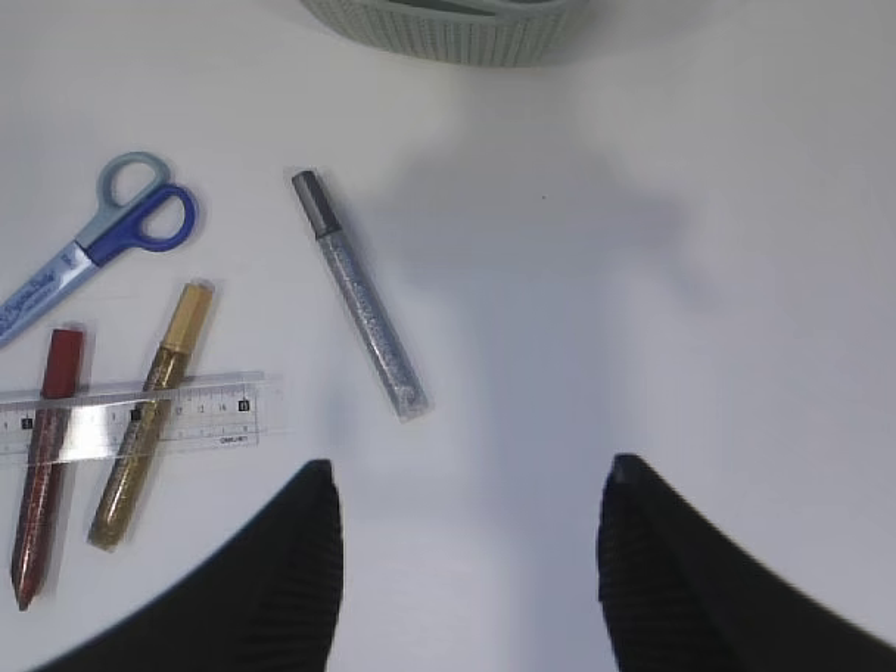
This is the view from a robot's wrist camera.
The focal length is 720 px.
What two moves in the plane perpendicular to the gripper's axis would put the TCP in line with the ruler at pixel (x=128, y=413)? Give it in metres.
left: 0.15 / down: 0.11
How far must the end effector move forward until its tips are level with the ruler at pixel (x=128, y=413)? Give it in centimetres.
20
